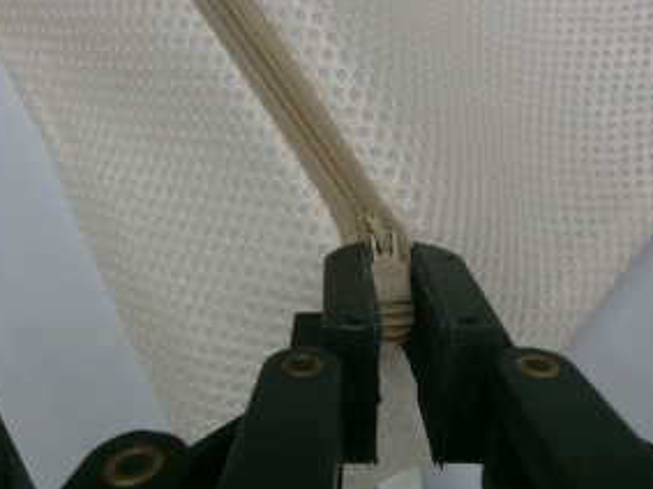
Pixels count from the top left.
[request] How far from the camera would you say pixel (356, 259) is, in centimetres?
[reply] 9
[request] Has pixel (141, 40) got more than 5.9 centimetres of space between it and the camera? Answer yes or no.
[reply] yes
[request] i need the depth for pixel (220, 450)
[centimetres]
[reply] 6
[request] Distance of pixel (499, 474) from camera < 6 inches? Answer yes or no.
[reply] yes
